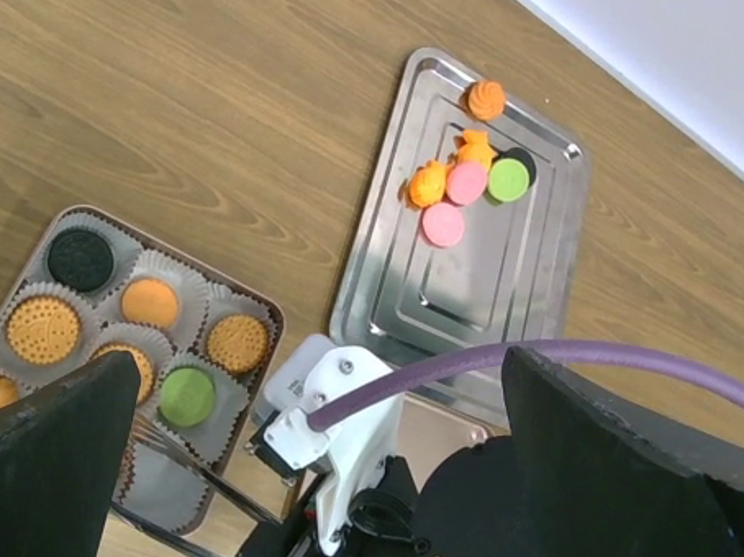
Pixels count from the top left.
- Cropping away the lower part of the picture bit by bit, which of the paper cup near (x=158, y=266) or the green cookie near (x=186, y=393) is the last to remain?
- the paper cup
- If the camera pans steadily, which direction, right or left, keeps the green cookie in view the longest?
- left
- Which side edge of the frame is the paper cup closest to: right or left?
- left
